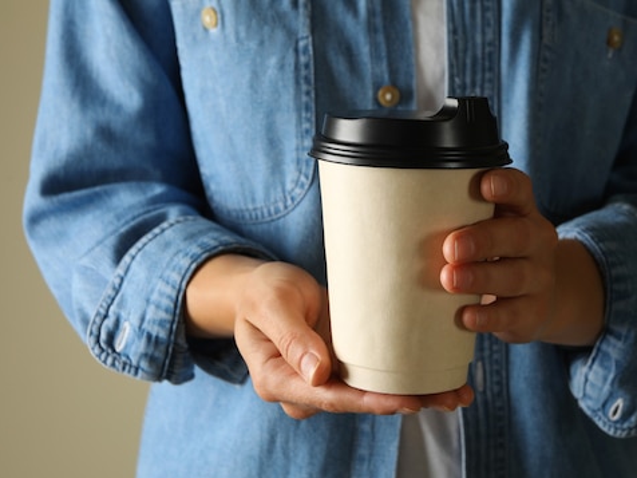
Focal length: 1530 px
(1) Ignore everything else; how wide is the white paper cup near (400,241) (meters)? Tell me briefly.
Solution: Roughly 0.077m.
(2) How big is the black plastic lid near (414,137) along its longest side (meters)? Tell me briefly.
Solution: Around 0.081m, longest side.
(3) Report the longest visible dimension of the white paper cup near (400,241). Measure in meters. Tell me briefly.
Solution: It's 0.127m long.
